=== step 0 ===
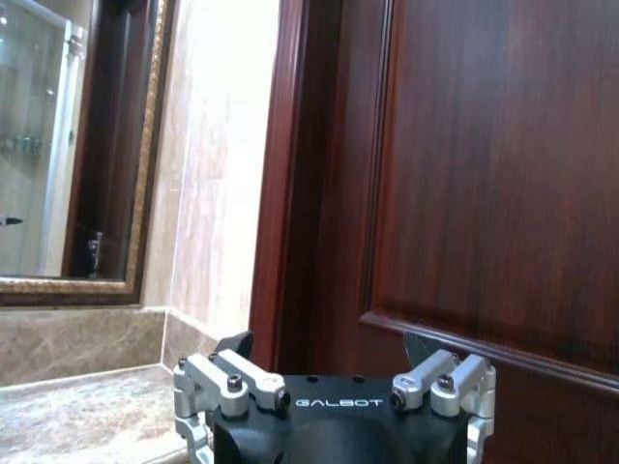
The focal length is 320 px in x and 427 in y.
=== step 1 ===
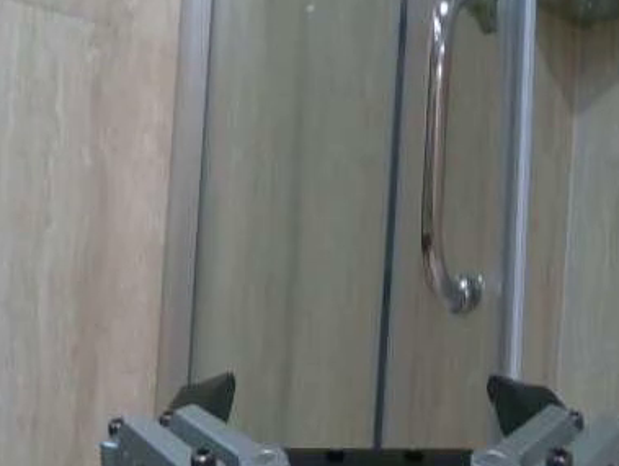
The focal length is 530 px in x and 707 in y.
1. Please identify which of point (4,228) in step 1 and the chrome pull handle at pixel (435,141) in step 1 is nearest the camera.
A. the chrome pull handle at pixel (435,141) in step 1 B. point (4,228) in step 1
A
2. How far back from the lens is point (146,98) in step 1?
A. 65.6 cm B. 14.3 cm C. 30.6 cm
A
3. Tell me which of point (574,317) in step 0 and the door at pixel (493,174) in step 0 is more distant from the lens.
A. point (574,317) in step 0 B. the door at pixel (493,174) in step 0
B
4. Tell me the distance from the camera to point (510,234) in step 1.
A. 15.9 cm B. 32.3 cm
B
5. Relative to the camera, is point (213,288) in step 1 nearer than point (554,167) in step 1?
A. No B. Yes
B
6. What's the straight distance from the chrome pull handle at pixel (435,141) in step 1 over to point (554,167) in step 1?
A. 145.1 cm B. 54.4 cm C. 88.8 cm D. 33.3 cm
C
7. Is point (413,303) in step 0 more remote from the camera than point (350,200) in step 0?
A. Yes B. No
B
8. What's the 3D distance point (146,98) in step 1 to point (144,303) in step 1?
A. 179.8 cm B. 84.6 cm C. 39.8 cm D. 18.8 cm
D
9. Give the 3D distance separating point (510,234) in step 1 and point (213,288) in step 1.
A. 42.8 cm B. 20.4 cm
A
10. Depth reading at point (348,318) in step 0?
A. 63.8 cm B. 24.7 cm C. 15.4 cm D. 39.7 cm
A
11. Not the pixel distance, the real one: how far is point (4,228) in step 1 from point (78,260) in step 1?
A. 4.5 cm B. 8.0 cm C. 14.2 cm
B
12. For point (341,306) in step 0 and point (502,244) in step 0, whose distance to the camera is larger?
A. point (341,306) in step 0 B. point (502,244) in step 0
A
